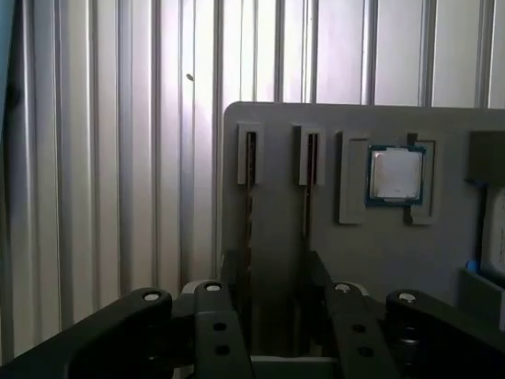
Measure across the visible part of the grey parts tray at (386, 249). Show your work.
Actual span ≈ 17.1 cm
Edges: (222, 214), (479, 220)
Span in the image = sqrt((479 - 222)^2 + (220 - 214)^2) = 257 px
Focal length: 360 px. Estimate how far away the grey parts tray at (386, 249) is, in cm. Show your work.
Depth = focal length * actual span / span in the image = 360 * 17.1 / 257 = 24.0 cm
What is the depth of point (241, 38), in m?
0.234
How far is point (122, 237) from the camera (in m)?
0.239
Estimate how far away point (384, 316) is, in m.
0.111
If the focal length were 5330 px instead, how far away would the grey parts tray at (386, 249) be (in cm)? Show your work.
Depth = focal length * actual span / span in the image = 5330 * 17.1 / 257 = 354.6 cm
